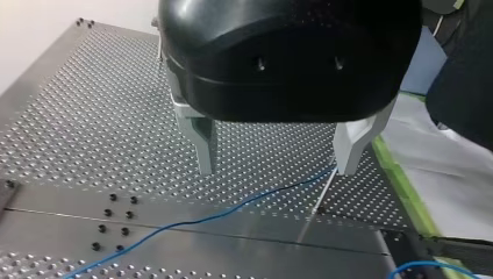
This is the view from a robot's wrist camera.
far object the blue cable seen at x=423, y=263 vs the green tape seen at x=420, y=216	the green tape
